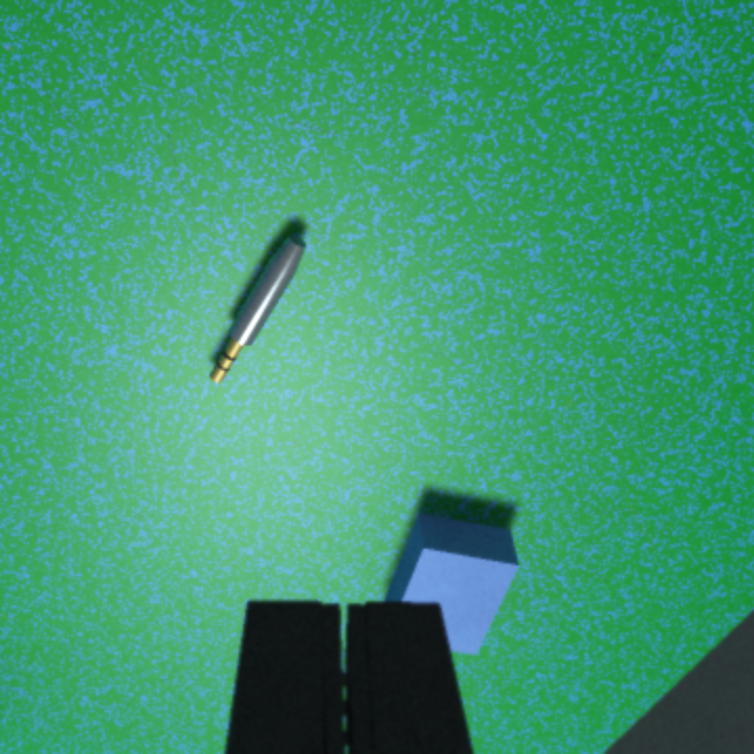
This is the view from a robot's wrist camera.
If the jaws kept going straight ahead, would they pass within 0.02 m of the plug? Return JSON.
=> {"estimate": false}
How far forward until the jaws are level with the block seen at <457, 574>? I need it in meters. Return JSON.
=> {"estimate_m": 0.125}
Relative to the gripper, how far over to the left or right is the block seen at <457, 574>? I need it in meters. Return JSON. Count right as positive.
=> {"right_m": 0.037}
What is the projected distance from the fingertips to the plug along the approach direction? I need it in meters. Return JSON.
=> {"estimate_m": 0.131}
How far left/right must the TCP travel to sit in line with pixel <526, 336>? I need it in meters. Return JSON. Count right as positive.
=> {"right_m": 0.049}
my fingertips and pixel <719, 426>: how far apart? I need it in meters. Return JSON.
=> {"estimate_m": 0.185}
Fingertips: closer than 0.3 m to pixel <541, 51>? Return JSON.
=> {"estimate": true}
